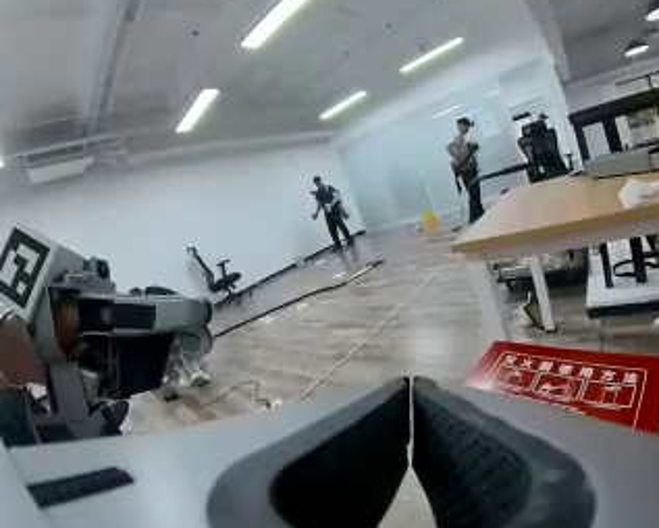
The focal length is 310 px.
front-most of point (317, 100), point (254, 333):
point (254, 333)
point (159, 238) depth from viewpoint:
523cm
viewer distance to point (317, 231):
711cm
